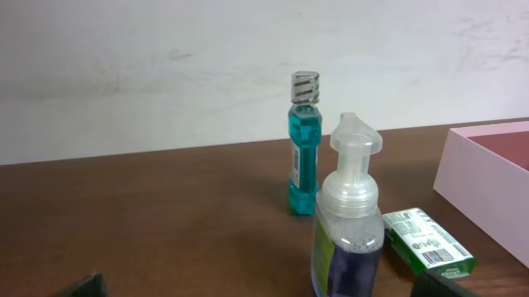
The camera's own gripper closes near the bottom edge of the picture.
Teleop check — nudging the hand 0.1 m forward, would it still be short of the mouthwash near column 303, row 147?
Yes.

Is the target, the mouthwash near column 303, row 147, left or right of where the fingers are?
Right.

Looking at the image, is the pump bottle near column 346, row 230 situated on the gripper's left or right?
Right.

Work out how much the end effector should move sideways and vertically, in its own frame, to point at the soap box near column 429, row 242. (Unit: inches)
Right by 6.7 in, then down by 5.2 in.

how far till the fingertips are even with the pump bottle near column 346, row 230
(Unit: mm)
Approximately 120 mm.

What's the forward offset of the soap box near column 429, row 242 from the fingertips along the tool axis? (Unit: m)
Approximately 0.191 m.

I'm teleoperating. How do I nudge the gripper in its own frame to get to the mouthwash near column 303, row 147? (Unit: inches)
Right by 1.8 in, then down by 2.3 in, then forward by 10.8 in.

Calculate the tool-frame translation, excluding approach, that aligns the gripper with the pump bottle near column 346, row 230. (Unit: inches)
Right by 2.4 in, then down by 2.5 in.

